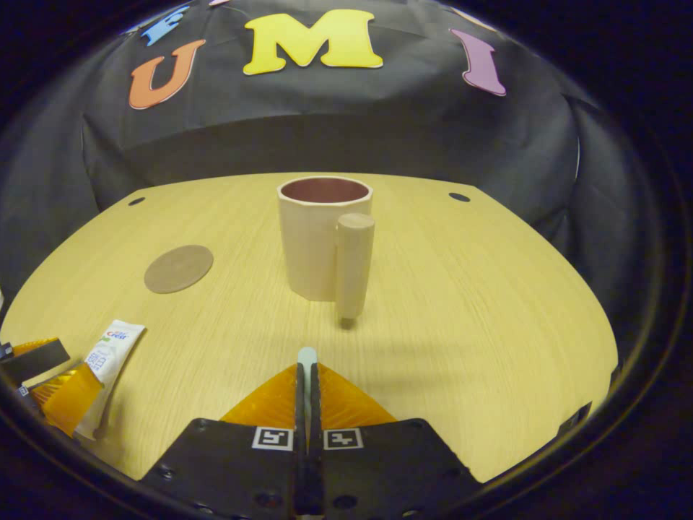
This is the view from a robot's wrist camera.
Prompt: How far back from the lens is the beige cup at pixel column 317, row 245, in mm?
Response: 162

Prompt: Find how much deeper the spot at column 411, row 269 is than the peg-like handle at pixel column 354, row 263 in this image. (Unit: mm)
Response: 115

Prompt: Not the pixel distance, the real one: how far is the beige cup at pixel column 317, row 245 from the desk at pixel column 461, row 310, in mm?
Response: 150

